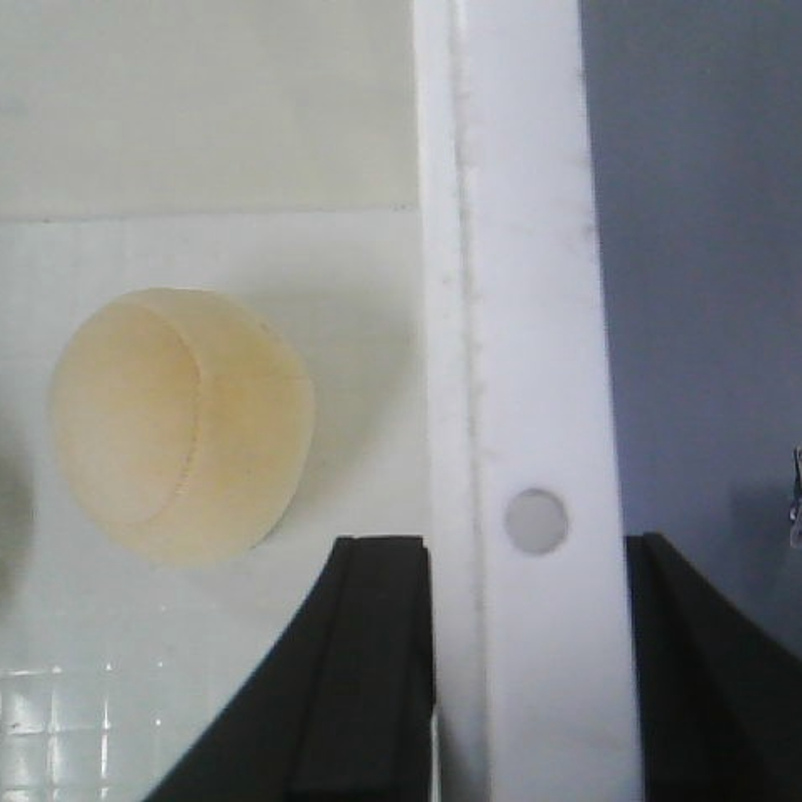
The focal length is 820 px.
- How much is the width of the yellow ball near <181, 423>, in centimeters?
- About 8.8 cm
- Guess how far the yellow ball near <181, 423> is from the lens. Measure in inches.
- About 10.0 in
